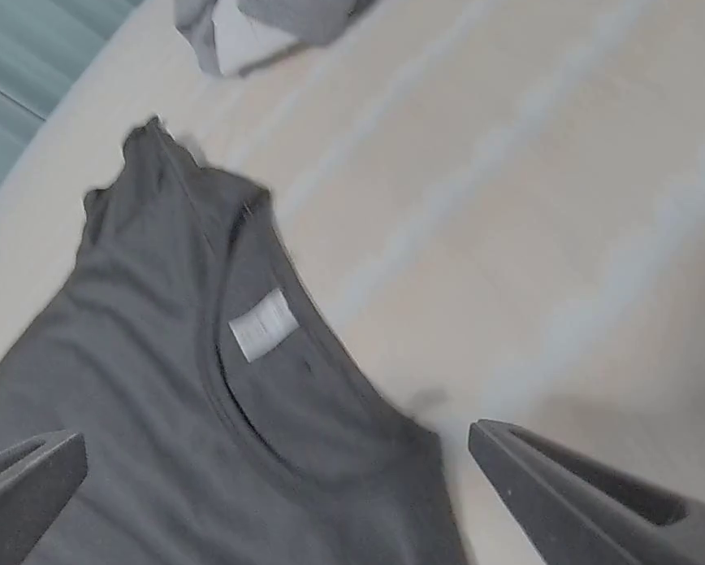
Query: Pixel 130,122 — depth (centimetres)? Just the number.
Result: 47.4
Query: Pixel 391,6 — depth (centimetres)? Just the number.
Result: 25.8
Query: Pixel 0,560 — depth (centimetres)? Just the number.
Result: 5.2
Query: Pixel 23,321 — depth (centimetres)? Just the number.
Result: 42.9
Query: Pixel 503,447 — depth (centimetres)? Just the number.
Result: 8.5
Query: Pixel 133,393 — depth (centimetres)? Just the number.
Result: 24.5
